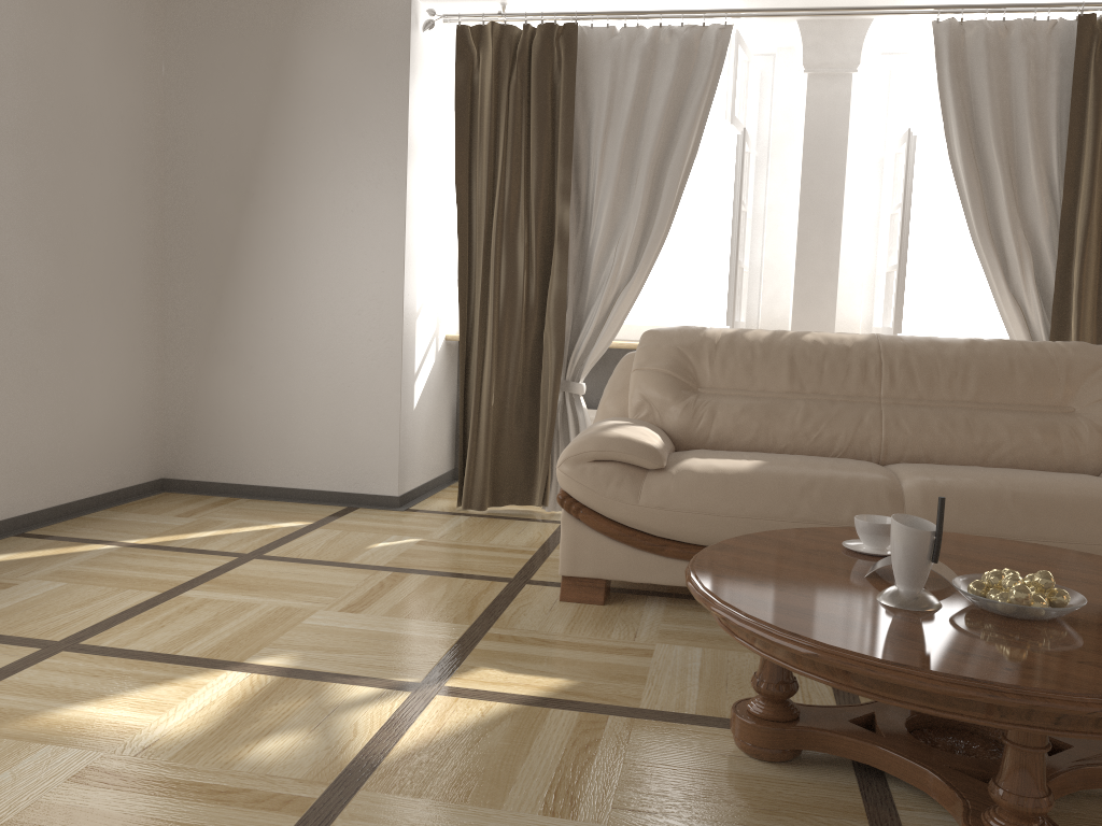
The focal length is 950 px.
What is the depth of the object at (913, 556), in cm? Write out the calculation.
Edge pixels: (924, 518), (908, 610)
True size ≈ 17.7 cm
Apparent size = √((924 - 908)² + (610 - 518)²) = 93 px
Depth = focal length × true size / apparent size = 950 × 17.7 / 93 = 180.8 cm
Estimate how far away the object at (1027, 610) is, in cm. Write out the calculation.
Edge pixels: (951, 581), (1086, 603)
True size ≈ 25.6 cm
Apparent size = √((1086 - 951)² + (603 - 581)²) = 137 px
Depth = focal length × true size / apparent size = 950 × 25.6 / 137 = 177.5 cm
